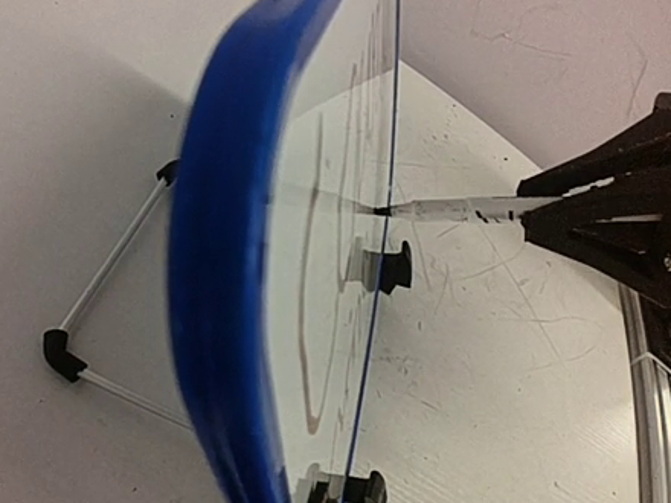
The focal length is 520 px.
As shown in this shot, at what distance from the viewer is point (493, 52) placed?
0.642 meters

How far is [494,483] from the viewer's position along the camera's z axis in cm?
28.9

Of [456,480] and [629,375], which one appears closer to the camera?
[456,480]

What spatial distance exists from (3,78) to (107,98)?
0.077m

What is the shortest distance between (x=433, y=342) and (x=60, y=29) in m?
0.376

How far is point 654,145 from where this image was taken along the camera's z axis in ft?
0.590

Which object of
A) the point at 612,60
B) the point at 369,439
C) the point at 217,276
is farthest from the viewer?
the point at 612,60

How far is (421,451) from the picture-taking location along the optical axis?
27.8cm

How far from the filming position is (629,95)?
1.985 feet

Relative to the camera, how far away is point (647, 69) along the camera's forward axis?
578 mm

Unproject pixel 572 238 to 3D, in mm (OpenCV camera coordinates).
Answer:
(92, -5, 188)

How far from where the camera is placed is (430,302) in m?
0.367

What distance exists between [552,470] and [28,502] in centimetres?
32.0

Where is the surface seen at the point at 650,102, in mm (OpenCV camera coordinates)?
(430, -199, 599)

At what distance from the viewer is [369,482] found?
0.215 meters

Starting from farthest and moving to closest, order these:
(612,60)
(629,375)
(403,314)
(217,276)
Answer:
(612,60) → (629,375) → (403,314) → (217,276)

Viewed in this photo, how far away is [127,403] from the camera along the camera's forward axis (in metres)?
0.212

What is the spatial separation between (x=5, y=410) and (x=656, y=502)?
18.45 inches

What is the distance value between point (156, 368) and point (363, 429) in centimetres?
11.4

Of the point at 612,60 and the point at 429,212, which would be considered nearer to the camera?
the point at 429,212

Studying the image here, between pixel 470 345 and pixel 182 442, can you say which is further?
pixel 470 345

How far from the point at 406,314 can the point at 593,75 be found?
19.13 inches

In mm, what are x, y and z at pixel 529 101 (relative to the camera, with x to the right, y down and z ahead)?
(268, -204, 660)
